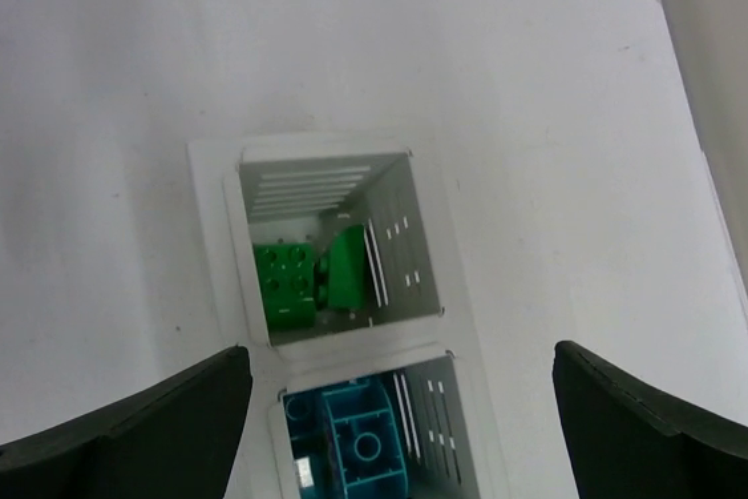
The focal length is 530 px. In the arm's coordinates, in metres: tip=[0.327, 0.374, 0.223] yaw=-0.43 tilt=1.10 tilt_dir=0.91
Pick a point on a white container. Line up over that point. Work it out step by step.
White container: pixel (421, 341)
Going straight down, the gripper lands at: (339, 364)
Error right in the picture ≈ 0.035 m
Error up in the picture ≈ 0.010 m
Picture right, in the arm's axes = (cos(yaw), sin(yaw)) = (cos(-0.43), sin(-0.43)) = (0.909, -0.417)
Picture up, in the arm's axes = (-sin(yaw), cos(yaw)) = (0.417, 0.909)
Move = error right * picture right + error up * picture up = 0.035 * (0.909, -0.417) + 0.010 * (0.417, 0.909) = (0.036, -0.006) m
Goal = tip + move = (0.327, 0.374) + (0.036, -0.006) = (0.363, 0.368) m
Distance to move = sqrt(0.036^2 + (-0.006)^2) = 0.036 m
Lined up to begin with (within 0.02 m)? 0.036 >= 0.02, so no
